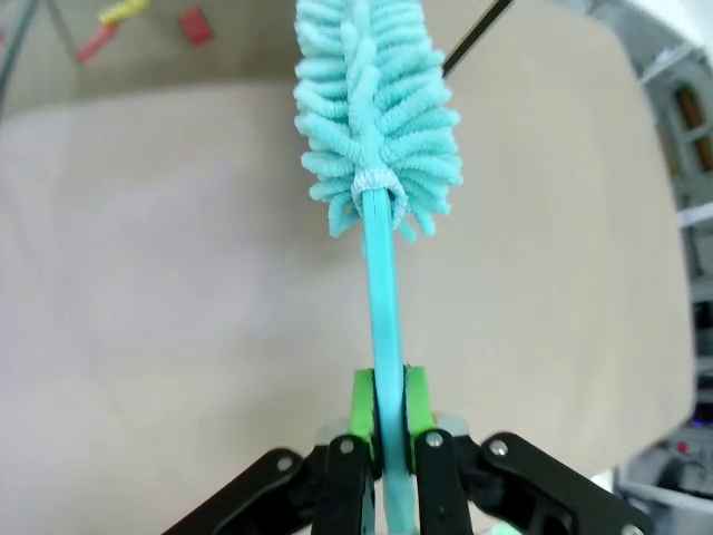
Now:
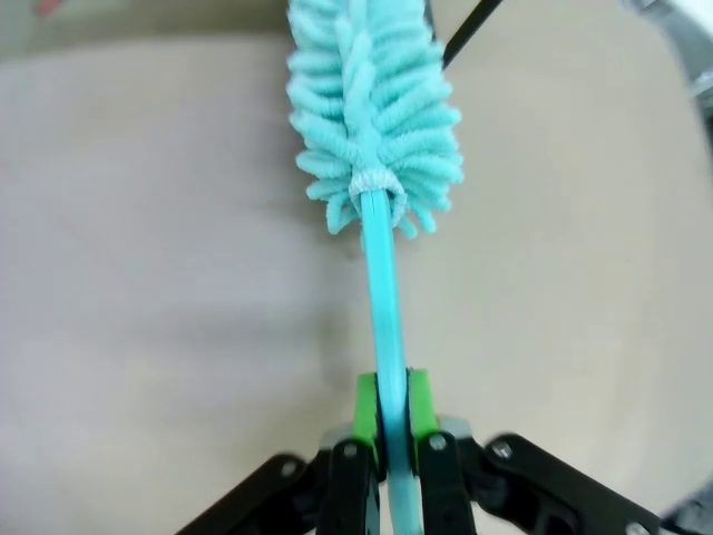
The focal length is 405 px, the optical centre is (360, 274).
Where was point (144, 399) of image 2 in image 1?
[230, 375]
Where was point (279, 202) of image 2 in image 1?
[315, 217]
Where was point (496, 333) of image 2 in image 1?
[482, 297]
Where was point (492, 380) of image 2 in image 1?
[484, 333]
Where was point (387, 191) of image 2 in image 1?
moved
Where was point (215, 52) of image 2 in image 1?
[247, 104]
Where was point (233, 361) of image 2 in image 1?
[296, 337]
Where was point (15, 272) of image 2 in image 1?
[106, 292]
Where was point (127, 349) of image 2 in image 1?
[214, 338]
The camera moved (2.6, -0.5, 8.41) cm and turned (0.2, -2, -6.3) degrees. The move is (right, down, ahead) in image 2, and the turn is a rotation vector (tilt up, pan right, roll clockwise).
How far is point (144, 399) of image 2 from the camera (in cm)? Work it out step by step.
Same point in image 1: (230, 375)
Lens distortion: too large to triangulate
Estimated depth ~ 18.7 cm
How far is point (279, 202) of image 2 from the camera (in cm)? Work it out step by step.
Same point in image 1: (315, 217)
Lens distortion: small
With the camera's turn undone = (315, 217) rotated by (-0.2, 2, 6.3) degrees = (336, 215)
Parallax in x = 336 - 279 = 57 px
Pixels from centre = 336 - 360 = -24 px
Depth = (focal length * move right - pixels from centre * move ahead) / parallax = (405 * 2.6 - (-24) * 8.41) / 57 = (1053 - (-201.84)) / 57 = 1254.84 / 57 = 22.0 cm
